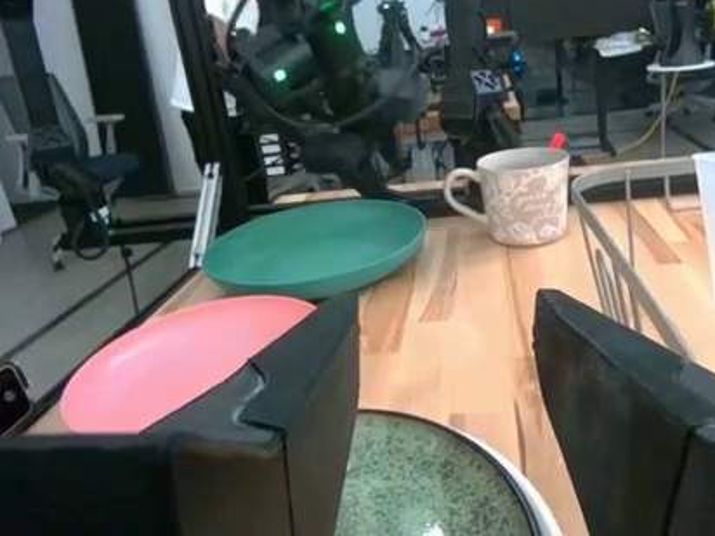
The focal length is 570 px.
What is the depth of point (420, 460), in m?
0.307
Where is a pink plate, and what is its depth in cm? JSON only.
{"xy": [179, 354], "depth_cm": 47.6}
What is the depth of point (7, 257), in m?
3.791
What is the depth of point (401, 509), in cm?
28.6
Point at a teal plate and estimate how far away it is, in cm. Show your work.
Pixel: (318, 250)
Endpoints: (203, 268), (423, 236)
Span in the image = √((423 − 203)² + (268 − 236)²) = 222 px
Real span ≈ 24.5 cm
Depth = focal length × real span / span in the image = 570 × 24.5 / 222 = 62.9 cm
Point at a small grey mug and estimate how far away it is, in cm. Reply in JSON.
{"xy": [523, 174], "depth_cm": 60.1}
